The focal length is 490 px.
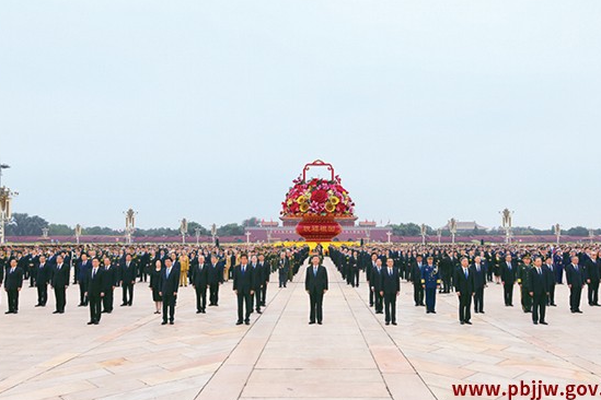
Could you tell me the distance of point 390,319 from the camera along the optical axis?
13224mm

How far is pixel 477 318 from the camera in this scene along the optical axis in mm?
14162

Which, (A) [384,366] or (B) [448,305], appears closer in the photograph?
(A) [384,366]

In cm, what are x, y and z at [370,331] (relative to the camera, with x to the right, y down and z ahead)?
(170, 320, 1187)

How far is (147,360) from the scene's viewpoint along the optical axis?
30.3 ft

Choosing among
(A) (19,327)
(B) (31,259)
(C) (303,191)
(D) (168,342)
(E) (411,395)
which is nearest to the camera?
(E) (411,395)

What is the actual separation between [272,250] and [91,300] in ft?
80.2

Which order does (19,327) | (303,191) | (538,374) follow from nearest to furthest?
(538,374)
(19,327)
(303,191)

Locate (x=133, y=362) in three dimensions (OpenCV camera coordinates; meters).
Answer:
(-3.06, 2.98, 9.07)

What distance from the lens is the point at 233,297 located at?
19.7m

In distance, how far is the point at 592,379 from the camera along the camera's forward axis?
25.5 ft

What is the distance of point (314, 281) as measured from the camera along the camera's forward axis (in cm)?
1291

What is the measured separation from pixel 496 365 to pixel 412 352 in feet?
5.17

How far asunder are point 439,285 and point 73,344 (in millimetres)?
15401

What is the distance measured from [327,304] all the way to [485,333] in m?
6.77

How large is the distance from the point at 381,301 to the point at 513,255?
53.7 ft

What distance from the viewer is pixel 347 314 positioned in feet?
49.1

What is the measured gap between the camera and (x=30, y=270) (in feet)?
83.8

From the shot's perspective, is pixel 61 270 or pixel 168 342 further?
pixel 61 270

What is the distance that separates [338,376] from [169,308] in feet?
26.3

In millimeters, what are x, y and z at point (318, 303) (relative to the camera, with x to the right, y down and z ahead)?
(470, 2758, 13064)

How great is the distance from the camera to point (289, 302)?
18.0 meters

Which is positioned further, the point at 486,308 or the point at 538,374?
the point at 486,308
